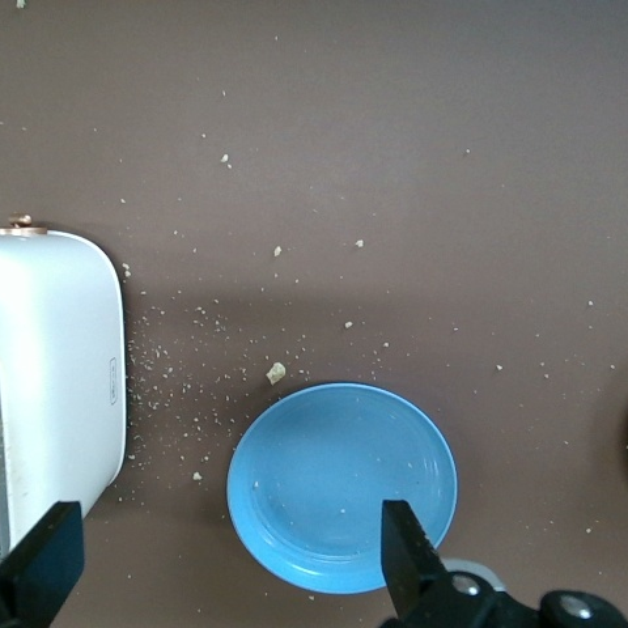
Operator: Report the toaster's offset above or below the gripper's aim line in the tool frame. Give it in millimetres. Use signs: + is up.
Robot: +53
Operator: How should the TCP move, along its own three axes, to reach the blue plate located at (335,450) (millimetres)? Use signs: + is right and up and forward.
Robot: +71, -78, +277
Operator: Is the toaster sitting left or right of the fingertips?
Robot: left
